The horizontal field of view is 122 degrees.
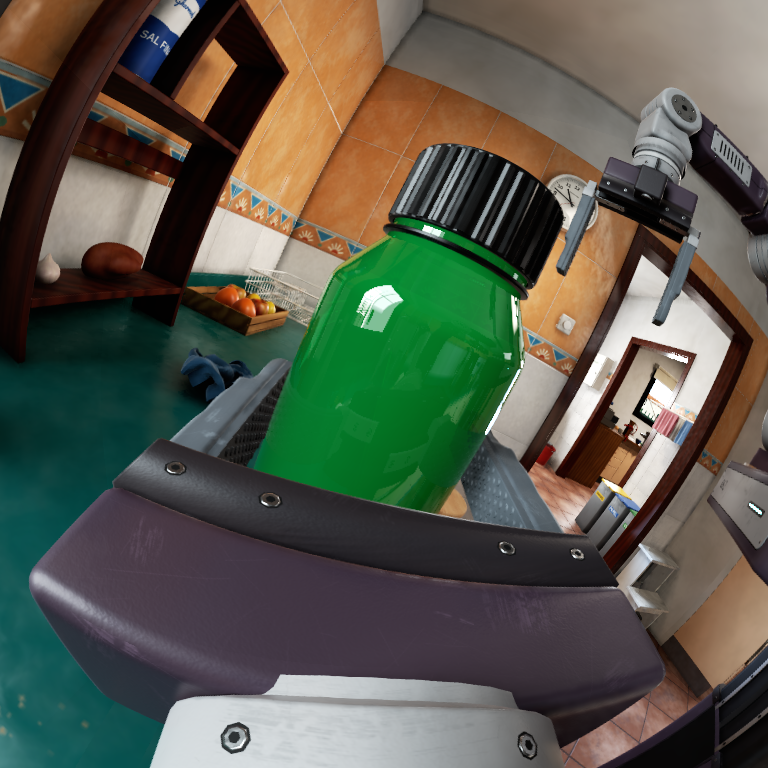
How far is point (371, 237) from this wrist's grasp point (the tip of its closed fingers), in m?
1.56

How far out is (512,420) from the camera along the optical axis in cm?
175.6

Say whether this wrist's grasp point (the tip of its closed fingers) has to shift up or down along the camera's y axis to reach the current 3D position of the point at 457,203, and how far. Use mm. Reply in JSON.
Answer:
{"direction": "up", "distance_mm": 71}

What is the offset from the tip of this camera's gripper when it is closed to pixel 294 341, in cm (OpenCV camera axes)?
(-25.7, -13.6, 84.3)

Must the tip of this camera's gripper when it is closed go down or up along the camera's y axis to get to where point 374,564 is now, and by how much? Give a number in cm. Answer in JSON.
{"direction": "down", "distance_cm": 1.9}

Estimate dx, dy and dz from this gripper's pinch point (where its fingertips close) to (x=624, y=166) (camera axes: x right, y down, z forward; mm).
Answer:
(269, -251, 98)

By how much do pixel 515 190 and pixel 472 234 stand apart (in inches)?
0.88

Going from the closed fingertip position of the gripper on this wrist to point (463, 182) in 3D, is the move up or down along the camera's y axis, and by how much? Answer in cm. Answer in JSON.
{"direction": "up", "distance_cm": 7.9}

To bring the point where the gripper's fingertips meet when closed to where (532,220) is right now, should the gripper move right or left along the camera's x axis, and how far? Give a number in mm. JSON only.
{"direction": "right", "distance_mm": 56}

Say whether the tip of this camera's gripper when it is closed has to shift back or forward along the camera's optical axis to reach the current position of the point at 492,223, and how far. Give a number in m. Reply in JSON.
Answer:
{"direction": "back", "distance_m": 0.079}

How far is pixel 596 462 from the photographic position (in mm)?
4409

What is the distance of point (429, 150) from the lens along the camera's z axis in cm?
11.5

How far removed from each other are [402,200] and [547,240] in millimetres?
56

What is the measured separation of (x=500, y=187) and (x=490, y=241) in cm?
1.9

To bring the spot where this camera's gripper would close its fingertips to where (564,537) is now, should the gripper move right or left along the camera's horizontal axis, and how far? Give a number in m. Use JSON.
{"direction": "right", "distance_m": 0.050}

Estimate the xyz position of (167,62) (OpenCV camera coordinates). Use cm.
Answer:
(-32.4, -48.1, 31.3)

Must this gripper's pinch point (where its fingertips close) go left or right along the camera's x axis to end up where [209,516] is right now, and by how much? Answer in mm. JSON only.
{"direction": "left", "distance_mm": 26}

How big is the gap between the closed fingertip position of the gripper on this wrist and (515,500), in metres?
0.09

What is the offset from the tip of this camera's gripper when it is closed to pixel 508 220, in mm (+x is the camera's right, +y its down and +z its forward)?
(46, -66, -79)

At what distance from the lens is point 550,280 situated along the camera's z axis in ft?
5.15
